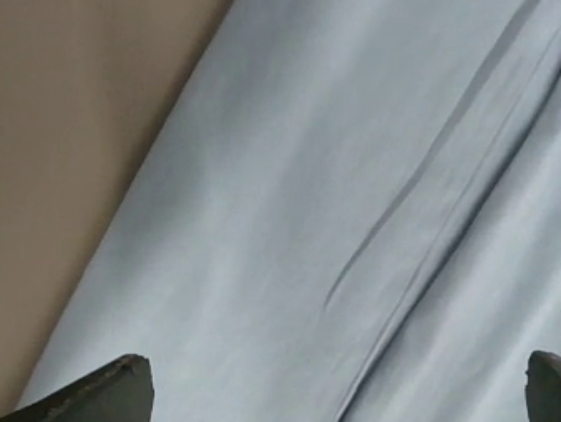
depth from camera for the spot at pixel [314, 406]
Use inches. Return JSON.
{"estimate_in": 11.1}
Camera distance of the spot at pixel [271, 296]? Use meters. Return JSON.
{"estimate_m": 0.260}
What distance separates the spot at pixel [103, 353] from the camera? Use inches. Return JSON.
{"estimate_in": 9.5}
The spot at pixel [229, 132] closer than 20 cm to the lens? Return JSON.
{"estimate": false}
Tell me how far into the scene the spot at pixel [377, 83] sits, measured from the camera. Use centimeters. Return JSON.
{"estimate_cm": 25.5}
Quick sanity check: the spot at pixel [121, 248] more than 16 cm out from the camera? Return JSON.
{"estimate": true}
